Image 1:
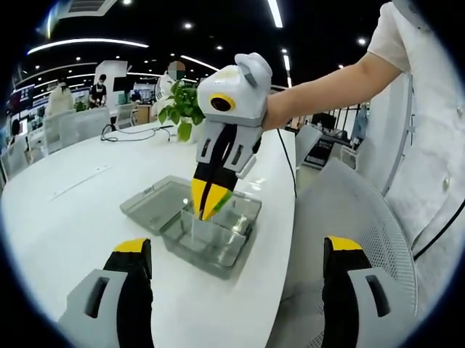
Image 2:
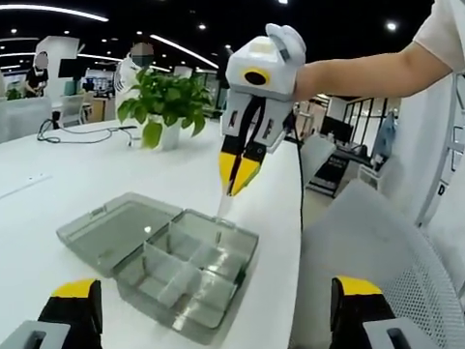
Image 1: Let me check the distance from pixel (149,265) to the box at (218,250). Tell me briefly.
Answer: I'd say 16.4 cm.
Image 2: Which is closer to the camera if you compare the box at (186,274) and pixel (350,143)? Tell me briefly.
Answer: The closer one is the box at (186,274).
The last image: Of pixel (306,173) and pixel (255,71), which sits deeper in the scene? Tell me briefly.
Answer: That's pixel (306,173).
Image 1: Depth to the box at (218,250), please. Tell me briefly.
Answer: The depth is 22.3 cm.
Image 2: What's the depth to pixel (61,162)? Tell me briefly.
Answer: Somewhere near 42.5 cm.
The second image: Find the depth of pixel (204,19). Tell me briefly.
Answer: About 331.9 cm.
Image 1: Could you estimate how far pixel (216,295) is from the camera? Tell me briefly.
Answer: About 15.3 cm.
